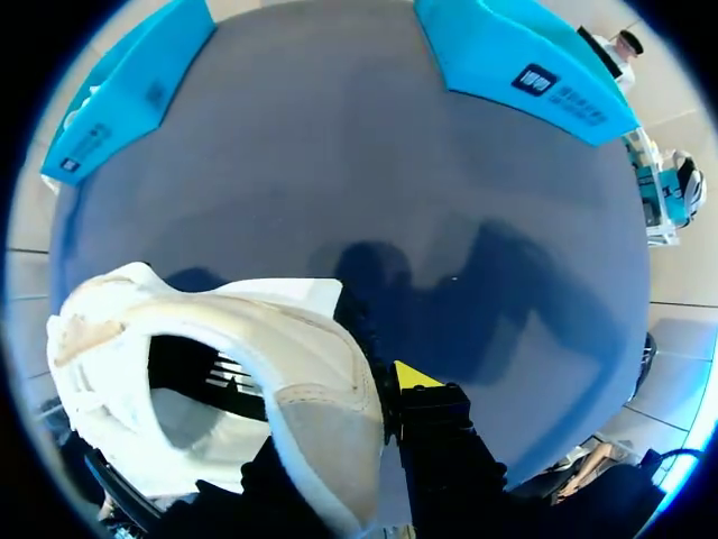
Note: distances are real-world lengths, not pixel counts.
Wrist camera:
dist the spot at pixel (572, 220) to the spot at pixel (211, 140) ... 489 mm
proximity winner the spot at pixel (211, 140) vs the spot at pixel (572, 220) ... the spot at pixel (211, 140)
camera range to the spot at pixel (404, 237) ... 218 mm
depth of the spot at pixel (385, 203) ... 216 mm
